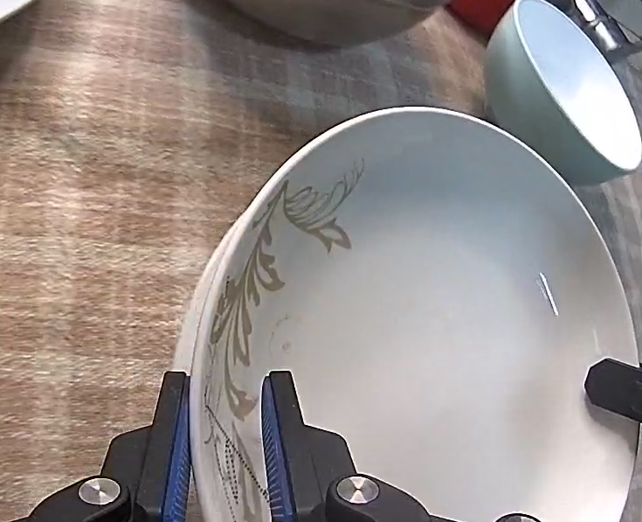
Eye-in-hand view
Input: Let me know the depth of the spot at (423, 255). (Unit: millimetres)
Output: 178
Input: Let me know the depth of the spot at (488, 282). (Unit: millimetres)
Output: 191
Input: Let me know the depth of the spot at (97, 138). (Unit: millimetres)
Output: 177
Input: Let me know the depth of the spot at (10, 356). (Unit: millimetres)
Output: 144
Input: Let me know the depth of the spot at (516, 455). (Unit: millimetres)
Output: 183
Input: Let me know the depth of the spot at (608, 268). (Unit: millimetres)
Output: 194
